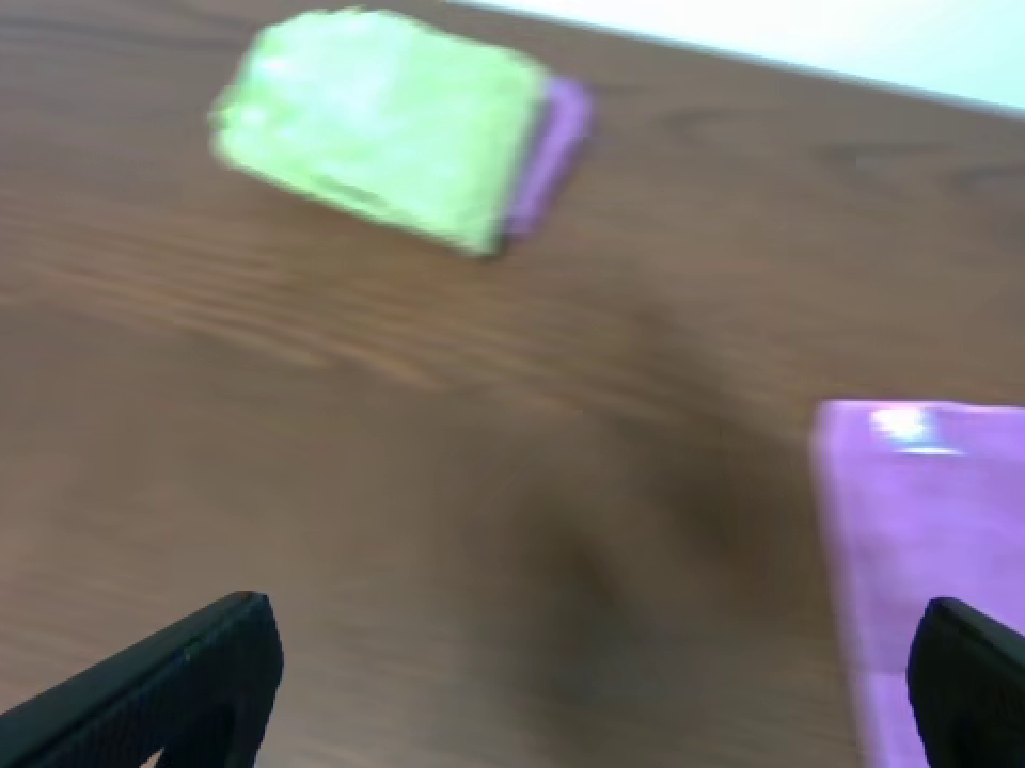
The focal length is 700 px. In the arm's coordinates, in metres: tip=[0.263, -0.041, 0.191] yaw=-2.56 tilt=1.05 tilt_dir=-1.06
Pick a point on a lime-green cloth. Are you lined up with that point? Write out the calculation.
Lime-green cloth: pixel (376, 107)
Going straight down, the gripper lands at: (516, 766)
Error right in the image ≈ -0.097 m
Error up in the image ≈ 0.301 m
Image right, in the arm's axes = (cos(yaw), sin(yaw)) = (cos(-2.56), sin(-2.56)) = (-0.836, -0.549)
Image up, in the arm's axes = (-sin(yaw), cos(yaw)) = (0.549, -0.836)
Move = error right × image right + error up × image up = -0.097 × (-0.836, -0.549) + 0.301 × (0.549, -0.836) = (0.246, -0.198) m
Target = tip + move = (0.263, -0.041) + (0.246, -0.198) = (0.509, -0.239) m
Distance to move = √(0.246² + (-0.198)²) = 0.316 m
Lined up (within 0.02 m)? 0.316 ≥ 0.02, so no
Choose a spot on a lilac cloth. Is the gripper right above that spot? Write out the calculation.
Lilac cloth: pixel (566, 116)
Going straight down, the gripper lands at: (516, 766)
Error right in the image ≈ 0.006 m
Error up in the image ≈ 0.361 m
Image right, in the arm's axes = (cos(yaw), sin(yaw)) = (cos(-2.56), sin(-2.56)) = (-0.836, -0.549)
Image up, in the arm's axes = (-sin(yaw), cos(yaw)) = (0.549, -0.836)
Move = error right × image right + error up × image up = 0.006 × (-0.836, -0.549) + 0.361 × (0.549, -0.836) = (0.193, -0.305) m
Target = tip + move = (0.263, -0.041) + (0.193, -0.305) = (0.456, -0.346) m
Distance to move = √(0.193² + (-0.305)²) = 0.361 m
Lined up (within 0.02 m)? 0.361 ≥ 0.02, so no
